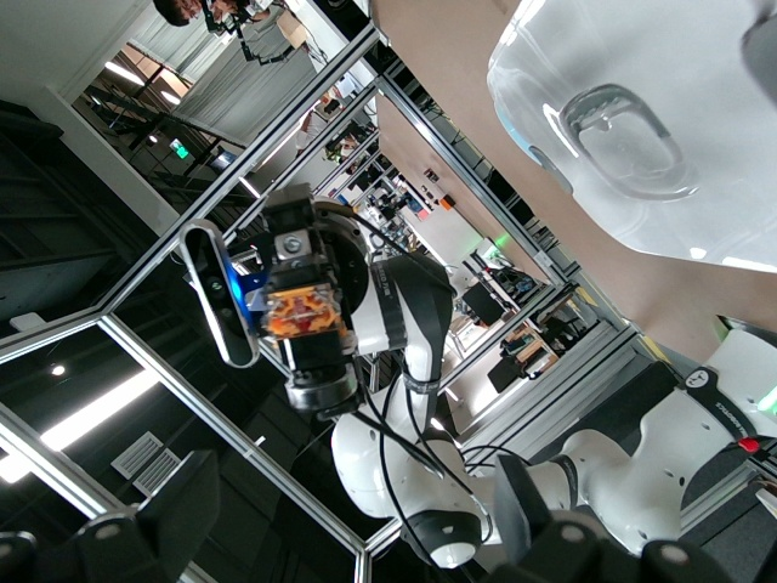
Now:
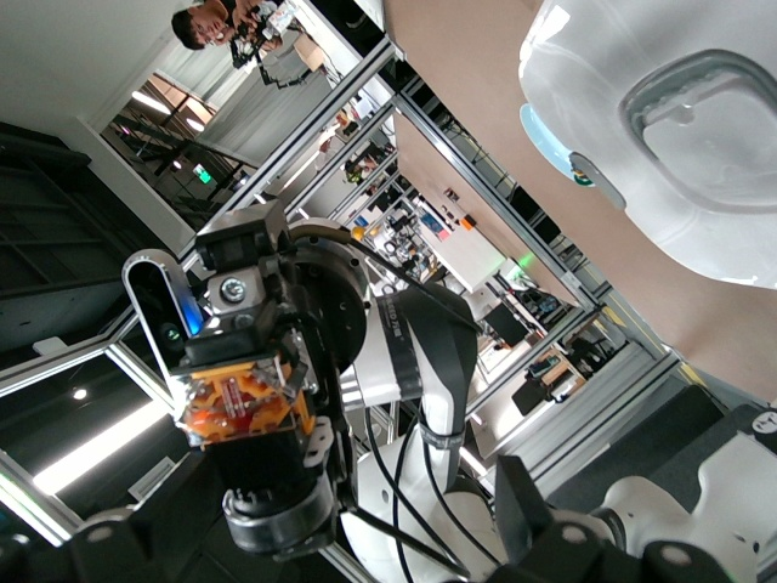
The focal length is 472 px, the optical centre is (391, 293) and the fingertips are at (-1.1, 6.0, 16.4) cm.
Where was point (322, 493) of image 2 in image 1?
[349, 379]
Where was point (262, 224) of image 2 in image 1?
[308, 200]
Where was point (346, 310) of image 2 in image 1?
[354, 267]
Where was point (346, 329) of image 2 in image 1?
[354, 282]
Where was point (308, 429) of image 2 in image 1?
[343, 334]
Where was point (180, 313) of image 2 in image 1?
[223, 269]
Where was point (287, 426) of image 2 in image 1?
[333, 328]
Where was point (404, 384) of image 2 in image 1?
[392, 335]
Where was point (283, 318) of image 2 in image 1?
[323, 264]
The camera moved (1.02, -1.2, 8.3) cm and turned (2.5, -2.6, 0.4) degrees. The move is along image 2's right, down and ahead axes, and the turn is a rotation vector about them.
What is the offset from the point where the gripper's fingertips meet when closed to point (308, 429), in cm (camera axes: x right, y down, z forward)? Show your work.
In image 1: (343, 334)
Lens distortion: small
With the camera's turn undone = (343, 334) rotated by (-2.5, 2.6, -0.4) degrees = (365, 355)
Disparity in y = 355 - 429 = -74 px
Pixels from centre = 355 - 293 = 62 px
Depth = (focal length × move down - pixels from centre × move ahead) / disparity = (472 × (-1.2) - 62 × 8.3) / (-74) = (-566.4 - 514.6) / (-74) = -1081 / (-74) = 14.6 cm
Right of the camera = (x - centre x) × depth / focal length = (308 - 391) × 14.6 / 472 = -2.6 cm
Down from the camera = (y - centre y) × depth / focal length = (429 - 293) × 14.6 / 472 = 4.2 cm
From the fingertips = (right, down, depth) - fingertips = (-2.6, 4.2, 14.6) - (-1.1, 6.0, 16.4) = (-1.5, -1.8, -1.8) cm
Between the fingers? no
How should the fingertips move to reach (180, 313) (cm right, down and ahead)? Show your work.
In image 1: (223, 269)
Lens distortion: small
With the camera's turn undone = (223, 269) rotated by (-2.5, 2.6, -0.4) degrees = (247, 291)
Disparity in x = 247 - 180 = 67 px
Pixels from centre = 247 - 391 = -144 px
Depth = (focal length × move right - pixels from centre × move ahead) / disparity = (472 × 1.02 - (-144) × 8.3) / 67 = (481.44 - (-1195.2)) / 67 = 1676.64 / 67 = 25.0 cm
Right of the camera = (x - centre x) × depth / focal length = (180 - 391) × 25.0 / 472 = -11.2 cm
Down from the camera = (y - centre y) × depth / focal length = (313 - 293) × 25.0 / 472 = 1.1 cm
From the fingertips = (right, down, depth) - fingertips = (-11.2, 1.1, 25.0) - (-1.1, 6.0, 16.4) = (-10.1, -4.9, 8.6) cm
Between the fingers? no
